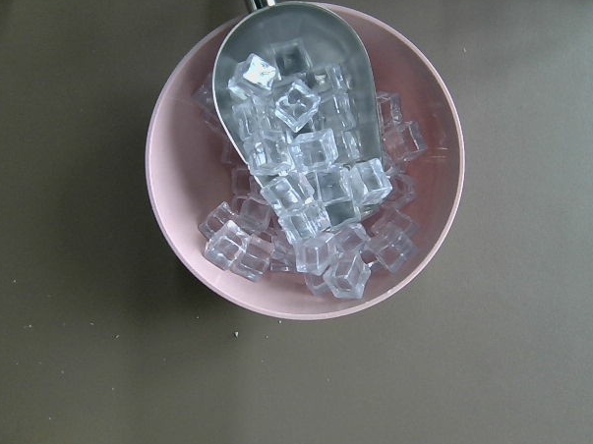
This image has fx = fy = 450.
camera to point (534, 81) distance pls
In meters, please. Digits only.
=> 0.379
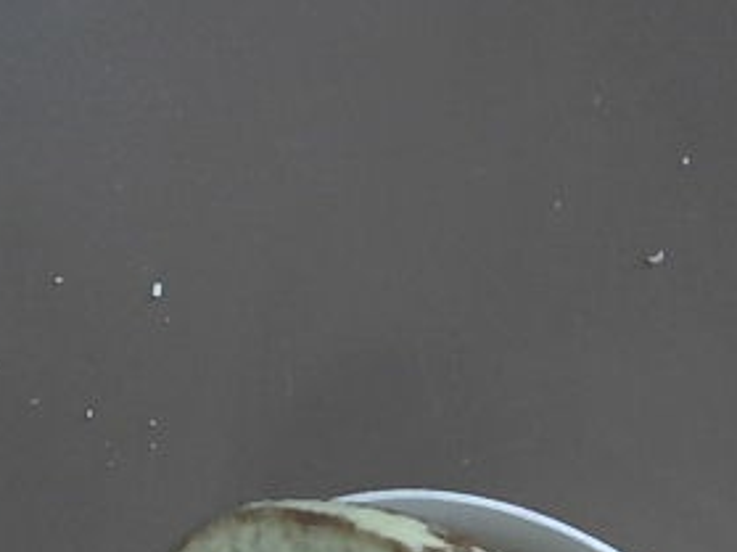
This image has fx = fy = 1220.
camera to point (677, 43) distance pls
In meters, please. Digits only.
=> 0.278
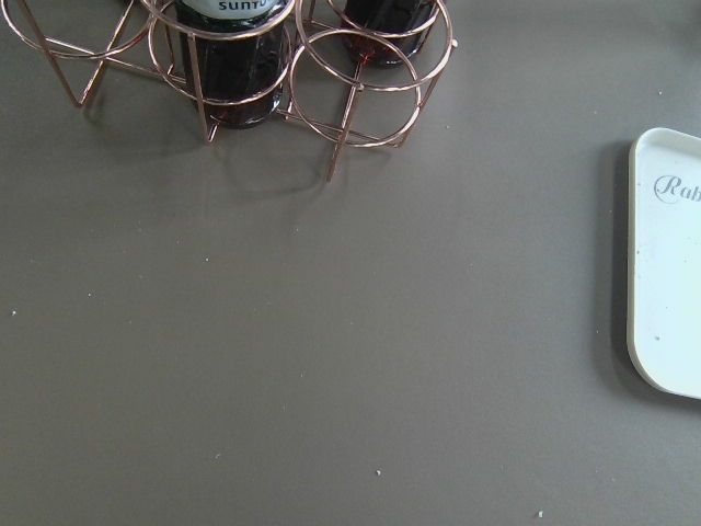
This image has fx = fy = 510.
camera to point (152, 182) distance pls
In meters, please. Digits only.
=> 0.347
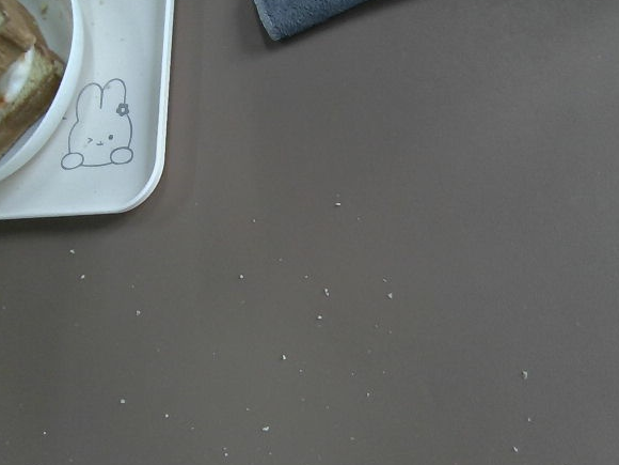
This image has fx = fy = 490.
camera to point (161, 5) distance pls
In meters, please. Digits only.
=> 0.349
